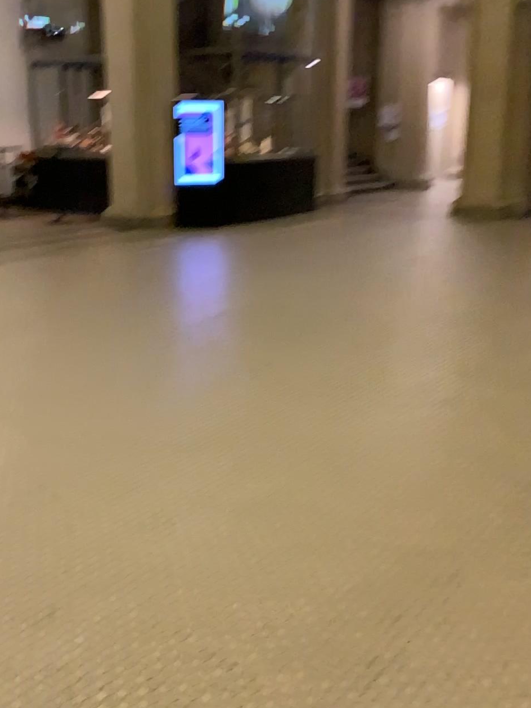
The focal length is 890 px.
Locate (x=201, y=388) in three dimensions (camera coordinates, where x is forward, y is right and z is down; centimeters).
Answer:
(496, -36, 20)

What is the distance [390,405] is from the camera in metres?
4.70

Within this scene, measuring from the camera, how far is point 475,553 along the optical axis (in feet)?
10.5

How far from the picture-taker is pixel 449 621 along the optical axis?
2.76 m

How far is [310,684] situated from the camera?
244cm

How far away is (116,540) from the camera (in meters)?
3.21

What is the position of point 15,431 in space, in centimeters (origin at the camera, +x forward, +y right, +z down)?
(429, -122, 38)

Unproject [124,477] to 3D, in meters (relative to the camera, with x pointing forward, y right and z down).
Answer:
(3.77, -0.60, 0.53)

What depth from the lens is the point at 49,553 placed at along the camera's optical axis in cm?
311

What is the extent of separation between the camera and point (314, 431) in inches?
171

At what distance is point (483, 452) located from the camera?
13.4 ft

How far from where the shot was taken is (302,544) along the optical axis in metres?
3.22
